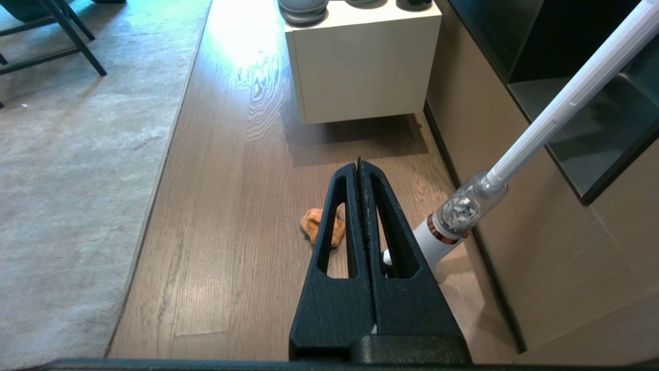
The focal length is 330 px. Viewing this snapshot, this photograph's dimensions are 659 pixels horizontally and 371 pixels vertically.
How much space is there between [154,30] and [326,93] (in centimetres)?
127.3

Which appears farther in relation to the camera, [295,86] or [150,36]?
[150,36]

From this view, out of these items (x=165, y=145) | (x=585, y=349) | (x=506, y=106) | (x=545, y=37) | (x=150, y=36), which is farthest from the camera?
(x=150, y=36)

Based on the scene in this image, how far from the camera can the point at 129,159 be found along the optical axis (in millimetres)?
1120

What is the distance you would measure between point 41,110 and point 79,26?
54.0 cm

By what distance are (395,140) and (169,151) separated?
77.5cm

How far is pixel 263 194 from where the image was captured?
3.288 feet

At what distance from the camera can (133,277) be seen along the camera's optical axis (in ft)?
2.821

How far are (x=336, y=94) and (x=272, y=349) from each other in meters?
0.676

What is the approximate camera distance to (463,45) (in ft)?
2.707

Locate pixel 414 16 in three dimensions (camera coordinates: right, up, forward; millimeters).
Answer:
(218, 408, 800)

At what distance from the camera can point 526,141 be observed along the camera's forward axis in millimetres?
502

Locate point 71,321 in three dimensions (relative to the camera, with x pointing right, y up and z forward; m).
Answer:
(-0.612, -0.336, 0.787)

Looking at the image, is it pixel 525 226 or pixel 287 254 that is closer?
pixel 525 226

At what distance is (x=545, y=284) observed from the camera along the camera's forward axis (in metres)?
0.608

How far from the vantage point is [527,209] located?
25.30 inches

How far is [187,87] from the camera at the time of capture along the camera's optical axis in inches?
53.61

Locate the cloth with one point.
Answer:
[314, 223]
